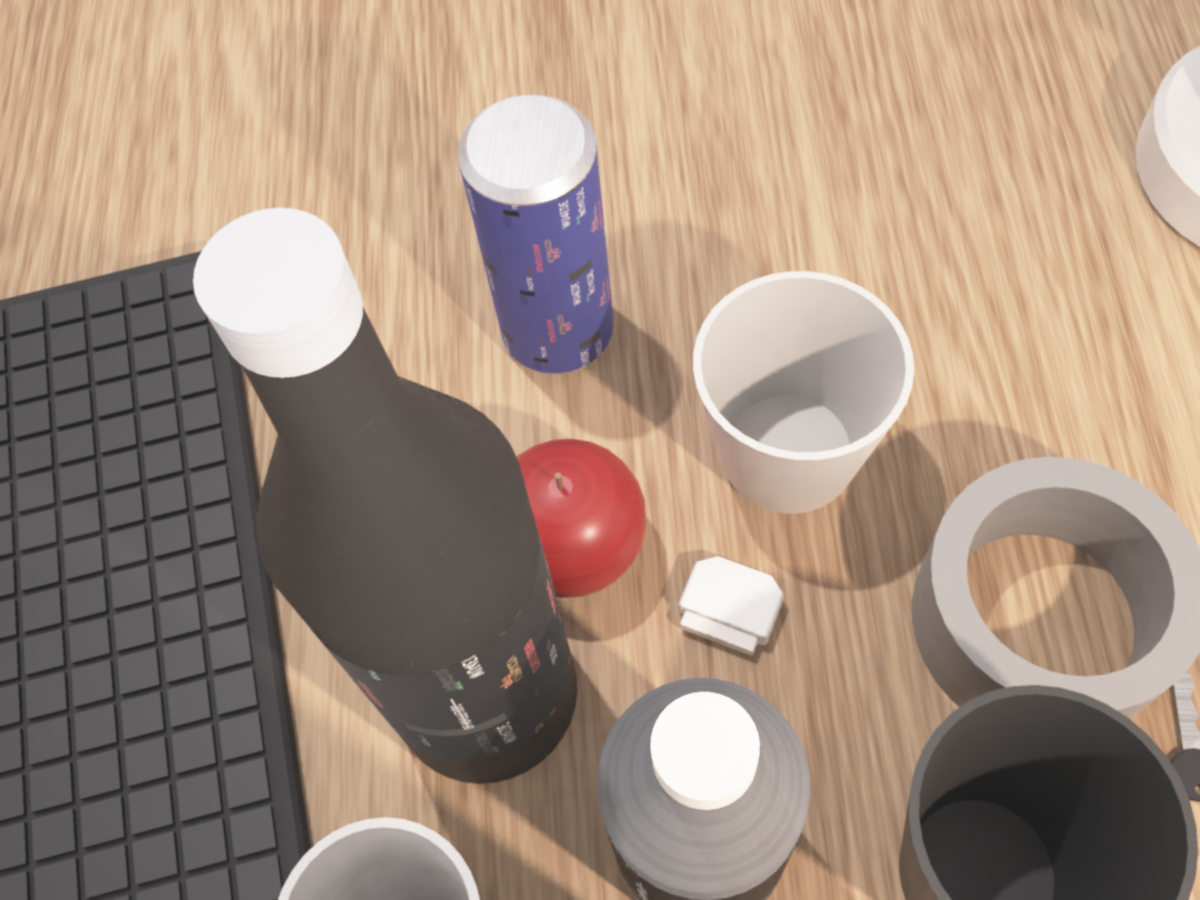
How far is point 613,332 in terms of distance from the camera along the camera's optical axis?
59.2cm

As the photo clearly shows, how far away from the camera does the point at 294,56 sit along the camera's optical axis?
684 mm

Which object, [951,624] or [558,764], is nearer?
[951,624]

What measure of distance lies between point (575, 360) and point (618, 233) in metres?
0.08

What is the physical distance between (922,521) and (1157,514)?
0.10m

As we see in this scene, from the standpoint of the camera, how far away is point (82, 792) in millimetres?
492

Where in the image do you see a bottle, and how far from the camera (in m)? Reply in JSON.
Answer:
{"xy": [391, 511], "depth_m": 0.309}

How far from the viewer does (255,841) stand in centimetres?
48.0

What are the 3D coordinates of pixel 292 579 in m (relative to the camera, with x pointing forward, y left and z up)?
(0.333, 0.081, -0.034)

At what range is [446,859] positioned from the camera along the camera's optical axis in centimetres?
41.1

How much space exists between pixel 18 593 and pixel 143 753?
9.7 cm

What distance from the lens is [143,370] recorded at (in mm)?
579

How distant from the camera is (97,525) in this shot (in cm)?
54.4

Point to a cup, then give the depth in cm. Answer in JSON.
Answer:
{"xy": [800, 385], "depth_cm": 56.0}

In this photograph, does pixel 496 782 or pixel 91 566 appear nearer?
pixel 496 782

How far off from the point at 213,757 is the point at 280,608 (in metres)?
0.07

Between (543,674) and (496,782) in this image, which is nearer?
(543,674)

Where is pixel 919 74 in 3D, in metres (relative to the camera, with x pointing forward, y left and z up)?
(0.651, -0.165, 0.194)

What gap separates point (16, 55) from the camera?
2.288 feet
